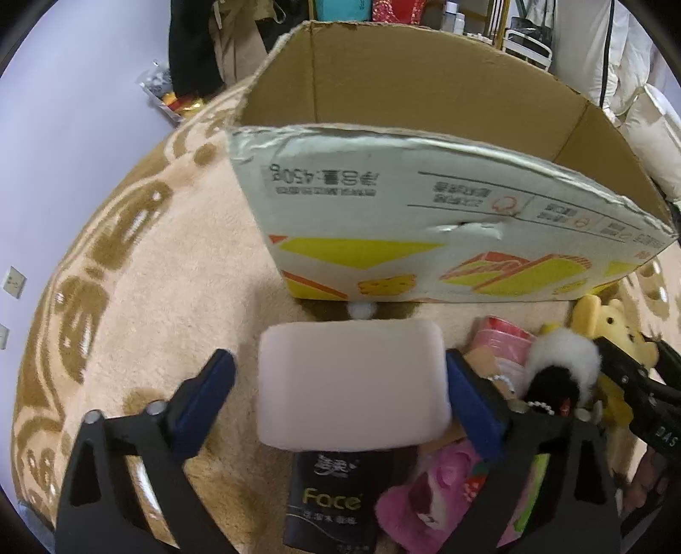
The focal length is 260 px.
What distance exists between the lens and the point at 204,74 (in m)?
0.636

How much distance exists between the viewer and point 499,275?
107 millimetres

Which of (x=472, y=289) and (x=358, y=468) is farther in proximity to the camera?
(x=472, y=289)

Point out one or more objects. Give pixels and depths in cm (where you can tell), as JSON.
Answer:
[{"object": "open cardboard box", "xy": [426, 205], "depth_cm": 6.6}, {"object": "red-pink pack", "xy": [502, 341], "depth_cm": 11.7}, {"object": "pink plush", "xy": [426, 499]}, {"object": "pale pink sponge block", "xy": [353, 384], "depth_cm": 8.8}]

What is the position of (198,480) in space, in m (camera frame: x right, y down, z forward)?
(-0.077, 0.112, 0.098)

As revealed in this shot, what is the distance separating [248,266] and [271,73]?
0.380ft

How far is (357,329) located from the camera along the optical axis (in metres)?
0.098

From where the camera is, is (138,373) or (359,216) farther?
(138,373)

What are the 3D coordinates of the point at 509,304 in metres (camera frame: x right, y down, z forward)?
(0.115, 0.017, 0.147)

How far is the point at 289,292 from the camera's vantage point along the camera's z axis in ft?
0.463

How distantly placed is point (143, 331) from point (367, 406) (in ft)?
0.498

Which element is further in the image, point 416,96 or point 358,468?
point 416,96

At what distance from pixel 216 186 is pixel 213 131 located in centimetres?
13.4

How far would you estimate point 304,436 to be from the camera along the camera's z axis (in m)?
0.081

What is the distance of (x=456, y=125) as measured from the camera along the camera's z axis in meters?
0.173

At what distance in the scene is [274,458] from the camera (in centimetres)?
11.0

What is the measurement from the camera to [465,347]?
0.450 feet

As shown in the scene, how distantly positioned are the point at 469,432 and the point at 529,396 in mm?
65
